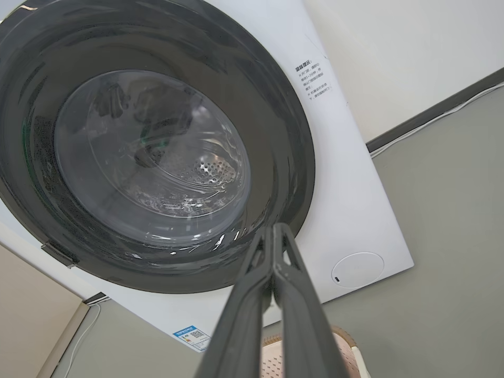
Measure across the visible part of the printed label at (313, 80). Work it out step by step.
True size ≈ 4.7 cm
Endpoints: (304, 62), (321, 95)
Size in the image = √((321 - 304)² + (95 - 62)²) = 37 px
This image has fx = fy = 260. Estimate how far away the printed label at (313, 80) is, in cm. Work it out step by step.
Depth = focal length · true size / size in the image = 260 · 4.7 / 37 = 33.0 cm
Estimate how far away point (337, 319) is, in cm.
57.7
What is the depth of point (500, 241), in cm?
50.3
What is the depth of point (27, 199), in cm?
41.5
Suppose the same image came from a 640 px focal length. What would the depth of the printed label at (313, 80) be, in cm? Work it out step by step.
Depth = focal length · true size / size in the image = 640 · 4.7 / 37 = 81.3 cm
